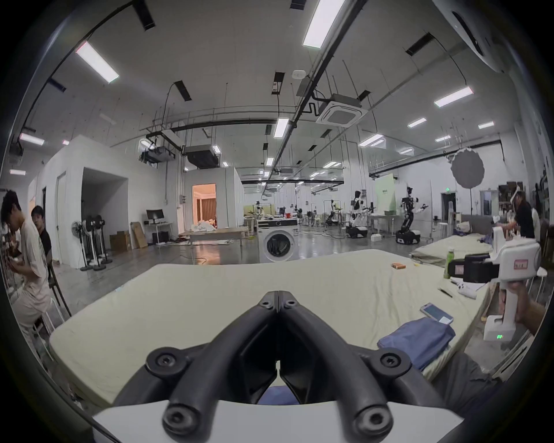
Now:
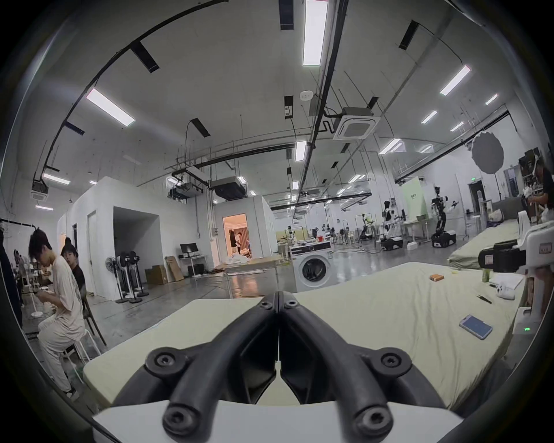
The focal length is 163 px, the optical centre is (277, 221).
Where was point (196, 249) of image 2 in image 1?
[162, 216]
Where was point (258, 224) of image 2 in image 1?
[227, 195]
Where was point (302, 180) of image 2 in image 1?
[277, 158]
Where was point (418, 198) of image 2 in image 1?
[389, 194]
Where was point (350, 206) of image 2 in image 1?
[321, 191]
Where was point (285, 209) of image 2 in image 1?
[256, 185]
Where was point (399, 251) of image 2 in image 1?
[363, 240]
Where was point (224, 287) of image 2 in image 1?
[187, 256]
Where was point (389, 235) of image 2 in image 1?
[354, 224]
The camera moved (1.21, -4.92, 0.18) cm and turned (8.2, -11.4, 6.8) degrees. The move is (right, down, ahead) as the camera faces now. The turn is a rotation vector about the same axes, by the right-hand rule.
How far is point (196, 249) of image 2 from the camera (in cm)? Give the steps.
Same point in image 1: (162, 216)
Lens distortion: too large to triangulate
Depth by eye: about 596.6 cm
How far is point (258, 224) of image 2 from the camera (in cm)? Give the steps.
Same point in image 1: (227, 195)
Lens distortion: small
Without the rotation = (227, 195) rotated by (-8.2, 11.4, -6.8) degrees = (260, 223)
Parallax in x = 260 - 258 = 2 px, too small to triangulate
Depth by eye: about 739.1 cm
